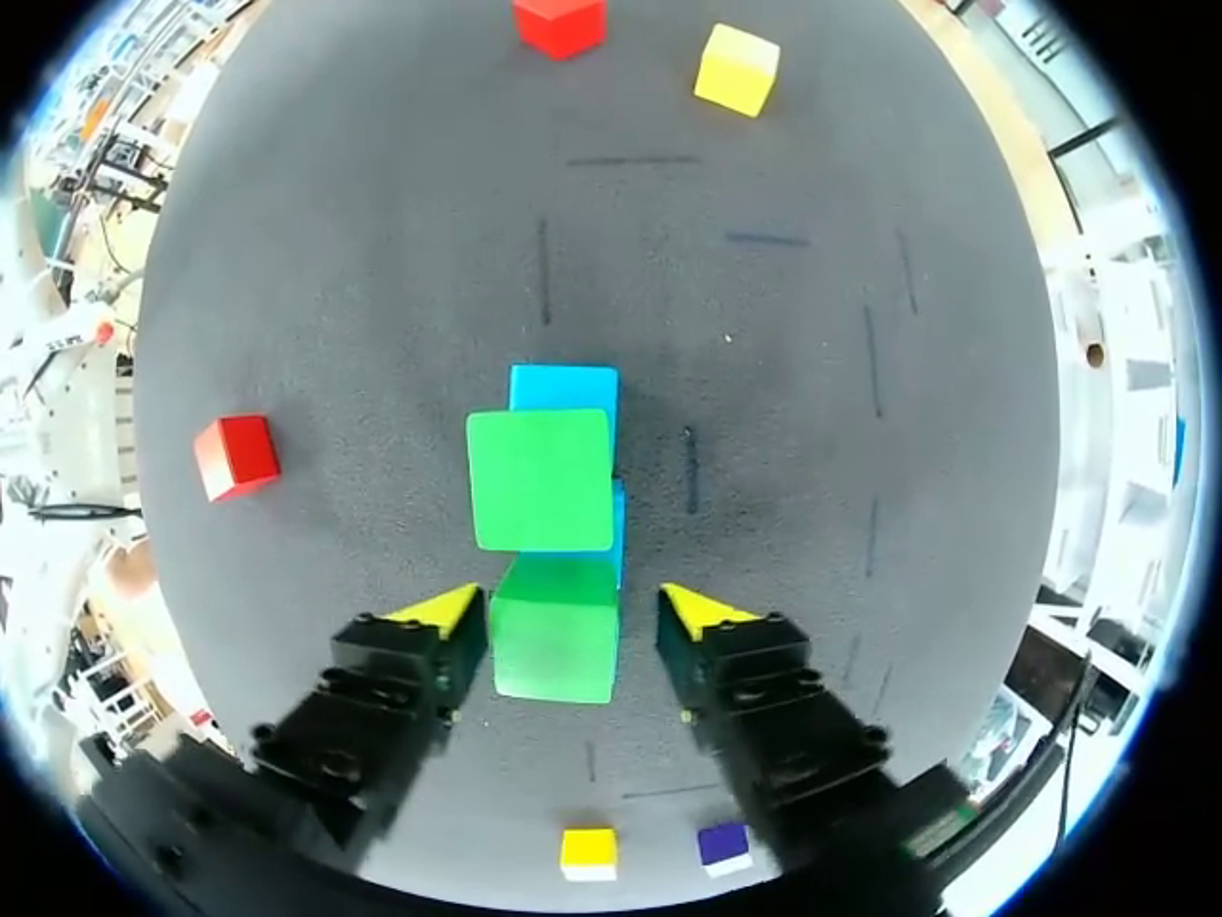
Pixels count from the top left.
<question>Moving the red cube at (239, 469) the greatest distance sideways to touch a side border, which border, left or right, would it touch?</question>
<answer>right</answer>
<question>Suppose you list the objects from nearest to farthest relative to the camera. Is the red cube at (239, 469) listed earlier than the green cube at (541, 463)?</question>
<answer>no</answer>
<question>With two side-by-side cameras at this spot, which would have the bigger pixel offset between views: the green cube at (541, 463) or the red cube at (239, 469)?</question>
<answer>the green cube</answer>
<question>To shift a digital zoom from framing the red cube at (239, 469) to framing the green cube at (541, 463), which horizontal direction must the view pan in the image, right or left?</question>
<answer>right</answer>
